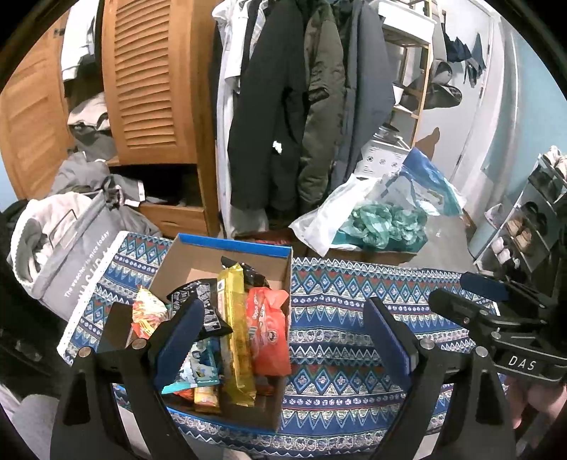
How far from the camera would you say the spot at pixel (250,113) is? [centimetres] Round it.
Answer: 51 centimeters
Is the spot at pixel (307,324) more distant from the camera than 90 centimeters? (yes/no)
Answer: No
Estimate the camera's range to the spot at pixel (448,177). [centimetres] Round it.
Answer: 150 centimeters
